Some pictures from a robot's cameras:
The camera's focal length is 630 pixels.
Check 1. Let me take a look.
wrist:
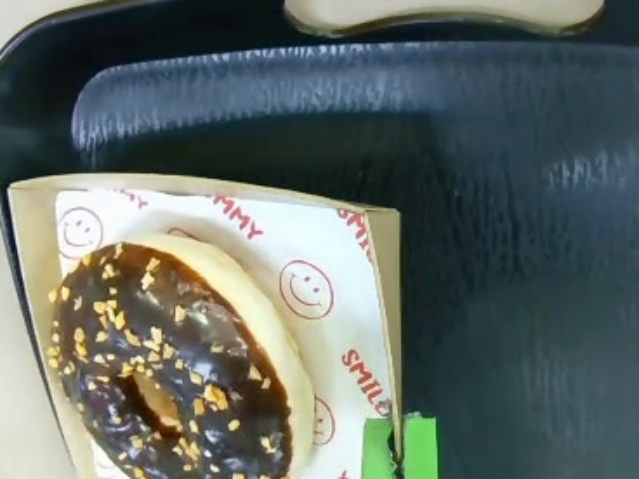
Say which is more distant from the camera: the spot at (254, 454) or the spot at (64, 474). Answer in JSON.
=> {"estimate": "spot at (64, 474)"}
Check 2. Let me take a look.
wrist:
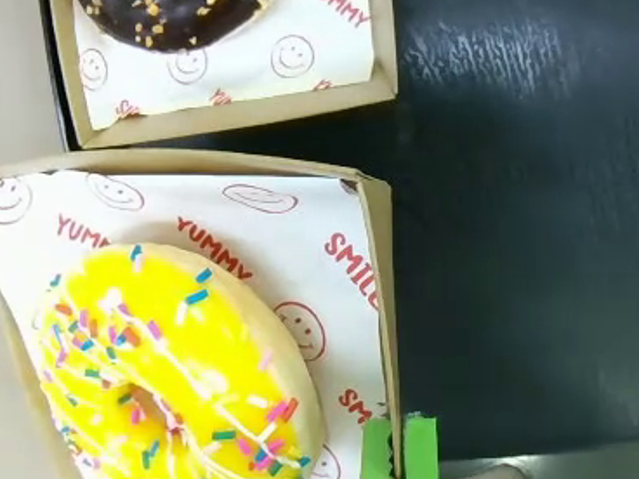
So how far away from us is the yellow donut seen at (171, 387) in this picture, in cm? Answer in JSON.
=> {"estimate_cm": 16.2}
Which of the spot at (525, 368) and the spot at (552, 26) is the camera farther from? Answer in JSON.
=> {"estimate": "spot at (525, 368)"}
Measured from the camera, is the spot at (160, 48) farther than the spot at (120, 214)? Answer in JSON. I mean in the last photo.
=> {"estimate": true}
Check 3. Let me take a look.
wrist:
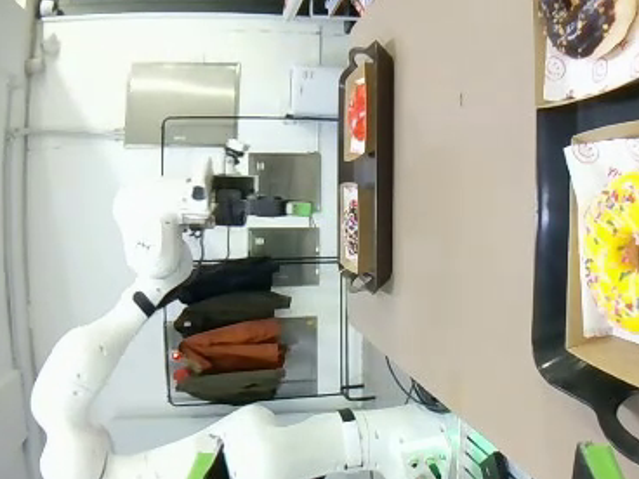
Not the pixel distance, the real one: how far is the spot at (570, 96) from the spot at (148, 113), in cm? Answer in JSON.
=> {"estimate_cm": 447.5}
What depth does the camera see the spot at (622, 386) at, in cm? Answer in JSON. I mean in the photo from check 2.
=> {"estimate_cm": 27.3}
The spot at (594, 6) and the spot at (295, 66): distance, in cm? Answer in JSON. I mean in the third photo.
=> {"estimate_cm": 456.0}
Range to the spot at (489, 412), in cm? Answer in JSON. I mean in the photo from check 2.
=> {"estimate_cm": 28.9}
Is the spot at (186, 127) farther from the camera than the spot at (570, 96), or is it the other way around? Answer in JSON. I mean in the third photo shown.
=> {"estimate": "spot at (186, 127)"}
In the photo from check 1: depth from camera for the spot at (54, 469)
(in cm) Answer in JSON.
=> {"estimate_cm": 27.4}
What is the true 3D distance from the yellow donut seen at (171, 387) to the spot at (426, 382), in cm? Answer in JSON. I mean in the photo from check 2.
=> {"estimate_cm": 15.8}
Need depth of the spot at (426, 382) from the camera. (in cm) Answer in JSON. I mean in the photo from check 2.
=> {"estimate_cm": 28.9}
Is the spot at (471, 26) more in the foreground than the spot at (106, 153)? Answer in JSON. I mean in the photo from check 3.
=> {"estimate": true}
